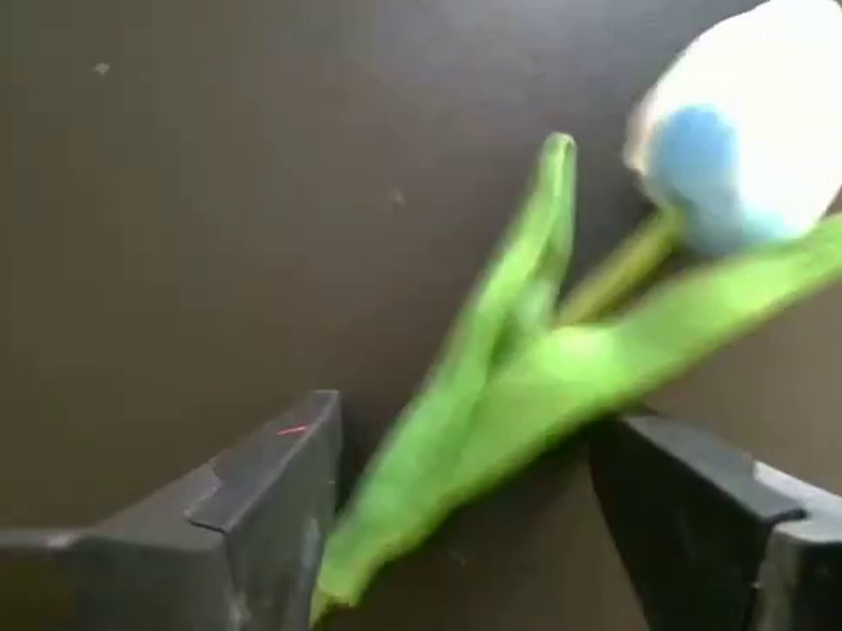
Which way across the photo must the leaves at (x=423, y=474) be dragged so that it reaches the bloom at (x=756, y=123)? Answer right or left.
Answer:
right
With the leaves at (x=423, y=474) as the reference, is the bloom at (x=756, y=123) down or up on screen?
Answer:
up
